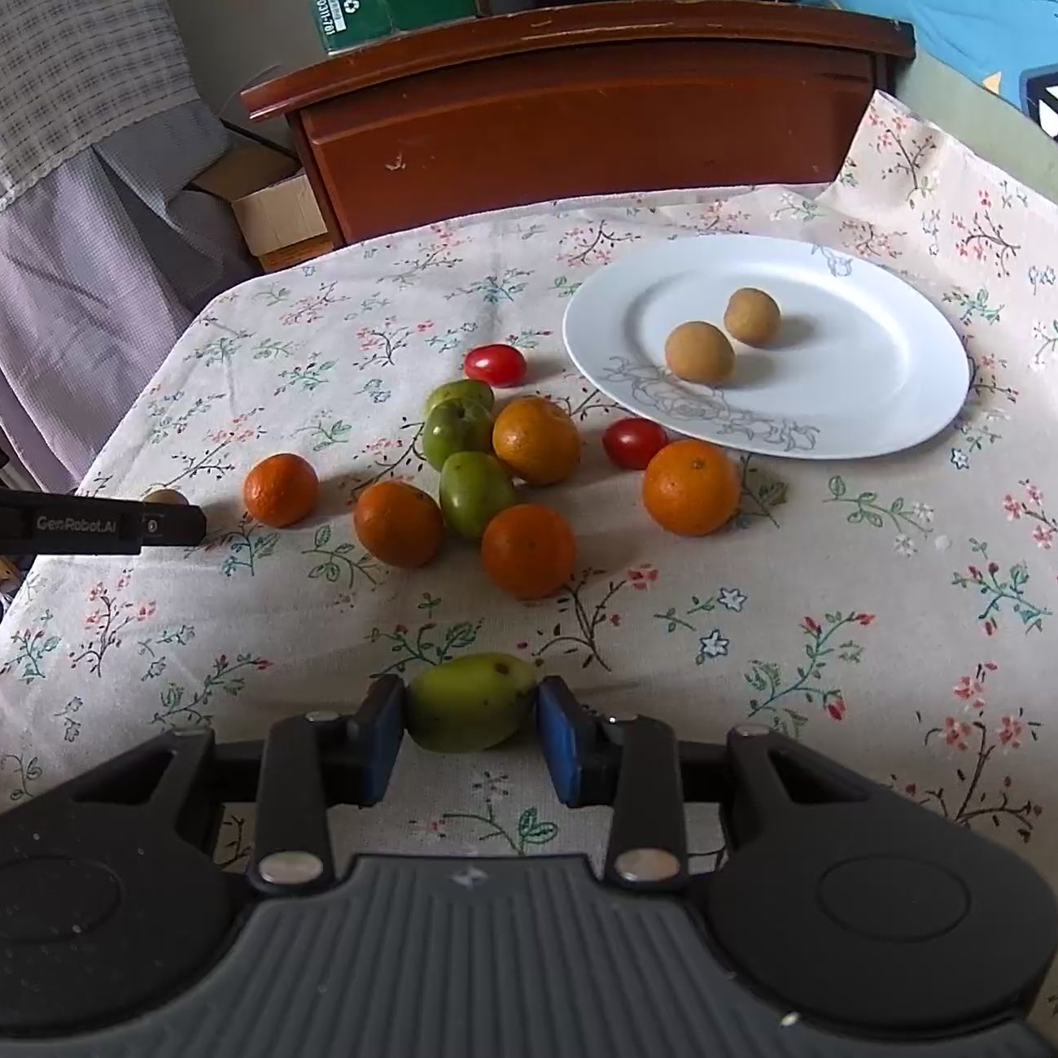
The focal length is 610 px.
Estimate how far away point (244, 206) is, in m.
0.54
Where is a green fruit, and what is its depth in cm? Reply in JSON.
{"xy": [469, 703], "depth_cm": 13.6}
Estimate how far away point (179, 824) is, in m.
0.06
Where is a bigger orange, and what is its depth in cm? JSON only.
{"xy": [537, 439], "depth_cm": 21.7}
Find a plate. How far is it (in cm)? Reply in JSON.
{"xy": [863, 373], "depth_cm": 22.9}
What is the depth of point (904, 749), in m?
0.13
